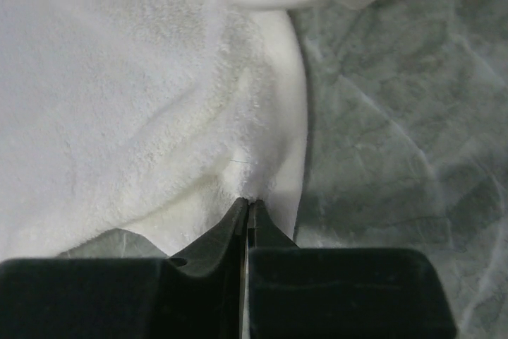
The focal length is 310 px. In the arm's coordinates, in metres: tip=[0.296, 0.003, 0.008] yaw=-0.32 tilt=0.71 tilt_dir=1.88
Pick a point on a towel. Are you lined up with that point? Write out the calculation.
Towel: pixel (131, 98)
Where the gripper would land if lowered vertically: (255, 203)
Error right in the picture ~ -0.077 m
Error up in the picture ~ 0.048 m
Picture right, in the arm's axes = (cos(yaw), sin(yaw)) = (cos(-0.32), sin(-0.32)) = (0.949, -0.315)
Picture up, in the arm's axes = (-sin(yaw), cos(yaw)) = (0.315, 0.949)
Move = error right * picture right + error up * picture up = -0.077 * (0.949, -0.315) + 0.048 * (0.315, 0.949) = (-0.058, 0.070) m
Target = tip + move = (0.296, 0.003) + (-0.058, 0.070) = (0.238, 0.073) m
Distance to move = sqrt((-0.058)**2 + 0.070**2) = 0.091 m
Lined up (within 0.02 m)? 0.091 >= 0.02, so no
